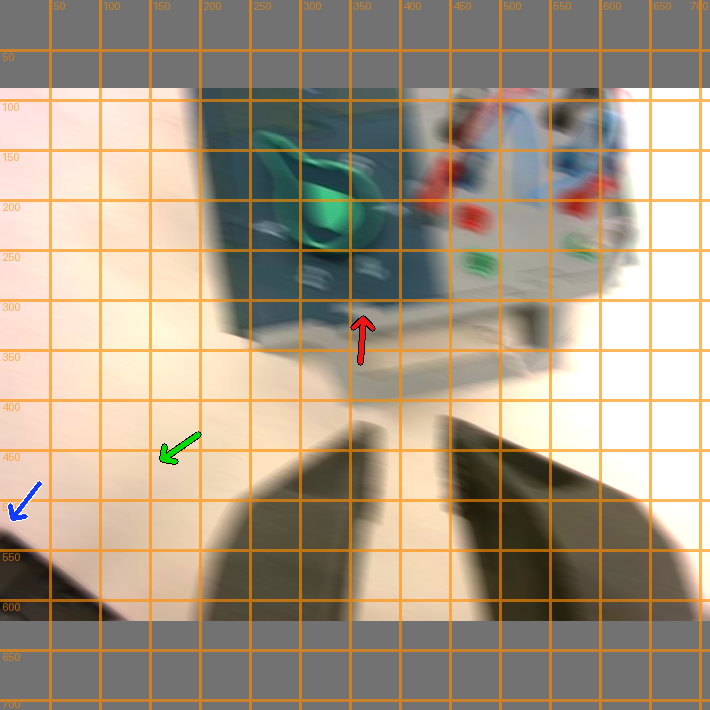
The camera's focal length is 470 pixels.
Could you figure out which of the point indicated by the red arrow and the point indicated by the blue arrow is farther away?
Of the point indicated by the red arrow and the point indicated by the blue arrow, the one farther from the camera is the point indicated by the blue arrow.

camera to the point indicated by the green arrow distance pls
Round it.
The point indicated by the green arrow sits 32 cm from the camera.

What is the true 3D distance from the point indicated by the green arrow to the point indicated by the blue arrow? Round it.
The distance from the point indicated by the green arrow to the point indicated by the blue arrow is 10 cm.

